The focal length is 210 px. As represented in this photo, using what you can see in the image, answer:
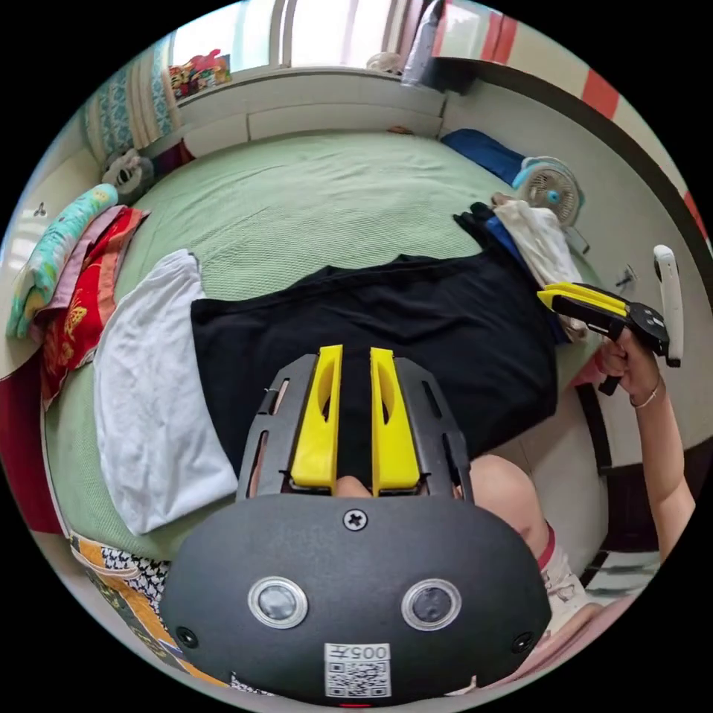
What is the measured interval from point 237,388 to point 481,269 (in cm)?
44.7

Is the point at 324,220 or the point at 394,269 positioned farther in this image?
the point at 324,220

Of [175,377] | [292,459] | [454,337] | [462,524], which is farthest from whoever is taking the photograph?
[454,337]

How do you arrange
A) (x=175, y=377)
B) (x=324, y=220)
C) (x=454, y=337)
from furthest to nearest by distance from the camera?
(x=324, y=220) > (x=454, y=337) > (x=175, y=377)

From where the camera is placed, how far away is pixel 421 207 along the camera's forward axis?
41.2 cm

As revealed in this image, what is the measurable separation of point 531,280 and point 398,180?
1.493ft

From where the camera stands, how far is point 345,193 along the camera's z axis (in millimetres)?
414

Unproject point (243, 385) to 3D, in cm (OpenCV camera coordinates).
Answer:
(-13.5, 3.4, 22.8)

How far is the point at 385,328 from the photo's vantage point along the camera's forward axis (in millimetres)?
284

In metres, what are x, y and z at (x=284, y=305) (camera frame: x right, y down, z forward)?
(-0.101, -0.072, 0.279)

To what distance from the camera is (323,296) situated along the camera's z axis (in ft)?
0.954

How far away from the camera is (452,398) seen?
25.8 cm

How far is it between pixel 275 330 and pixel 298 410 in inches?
8.19

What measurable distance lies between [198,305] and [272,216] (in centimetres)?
26.6

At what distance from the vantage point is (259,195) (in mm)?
400

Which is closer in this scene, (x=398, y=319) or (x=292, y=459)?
(x=292, y=459)

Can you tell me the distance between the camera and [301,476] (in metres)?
0.061

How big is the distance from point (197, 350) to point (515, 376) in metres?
0.449

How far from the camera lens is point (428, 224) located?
39.0 centimetres

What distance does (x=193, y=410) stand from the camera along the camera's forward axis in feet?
0.656

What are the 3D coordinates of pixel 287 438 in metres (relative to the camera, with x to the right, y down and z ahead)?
(-0.025, 0.030, 0.071)

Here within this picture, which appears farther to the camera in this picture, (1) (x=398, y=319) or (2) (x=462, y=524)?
(1) (x=398, y=319)

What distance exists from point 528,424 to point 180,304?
55.5 cm
